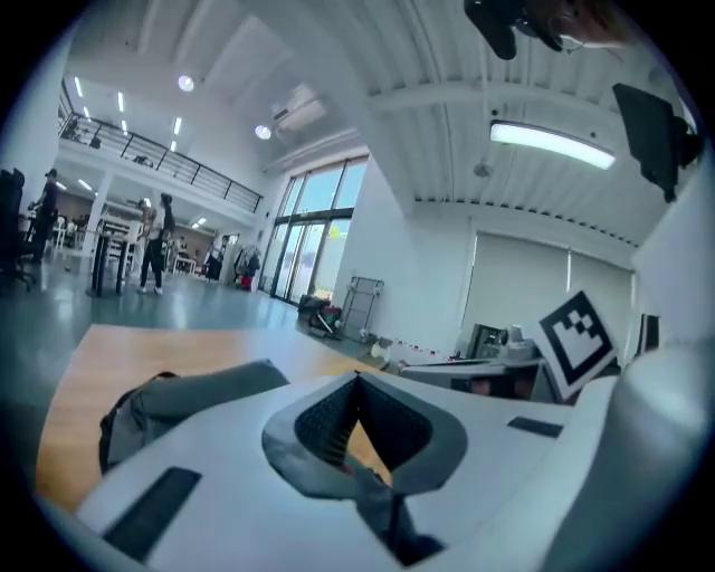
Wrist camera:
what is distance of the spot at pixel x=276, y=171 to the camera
About 519.1 centimetres
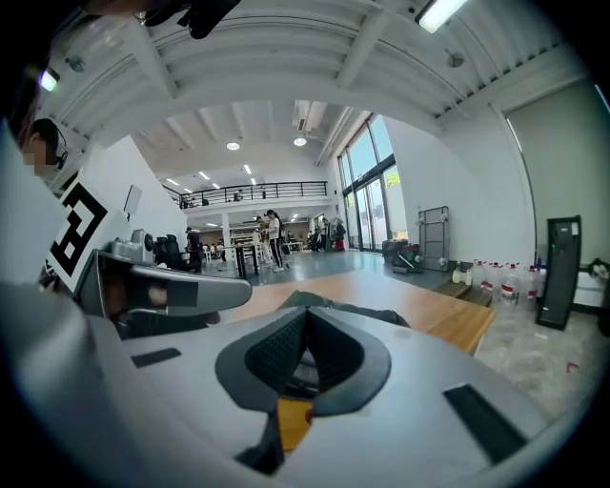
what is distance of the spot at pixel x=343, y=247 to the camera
About 608.5 centimetres
